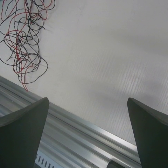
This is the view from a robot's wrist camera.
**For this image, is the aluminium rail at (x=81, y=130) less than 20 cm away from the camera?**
no

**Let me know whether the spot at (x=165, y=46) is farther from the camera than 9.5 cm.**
yes

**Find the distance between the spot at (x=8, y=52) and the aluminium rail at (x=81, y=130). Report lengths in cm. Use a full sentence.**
The Euclidean distance from the spot at (x=8, y=52) to the aluminium rail at (x=81, y=130) measures 30.4 cm.

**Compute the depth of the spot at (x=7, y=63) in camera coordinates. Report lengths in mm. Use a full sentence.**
Along the camera's viewing axis, the spot at (x=7, y=63) is 404 mm out.

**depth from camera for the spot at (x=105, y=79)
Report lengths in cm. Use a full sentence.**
The depth of the spot at (x=105, y=79) is 27.5 cm.

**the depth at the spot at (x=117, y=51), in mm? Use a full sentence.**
Relative to the camera, the spot at (x=117, y=51) sits at a depth of 265 mm.

